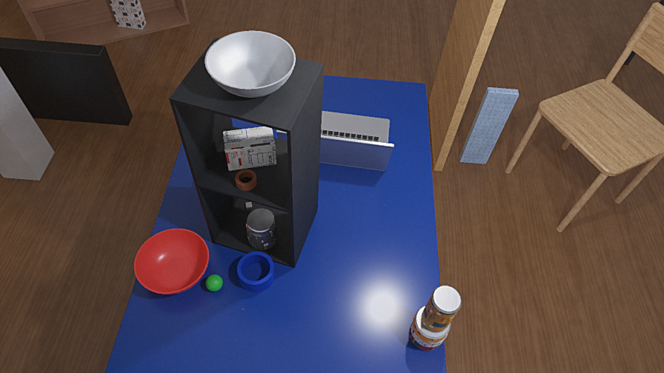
The range offset of pixel x=529, y=272 beyond the bowl @ x=171, y=261 is 81 centimeters.
The depth of the can @ x=441, y=308 is 103 centimeters.
The jar @ x=261, y=229 has a depth from the camera of 127 centimeters.
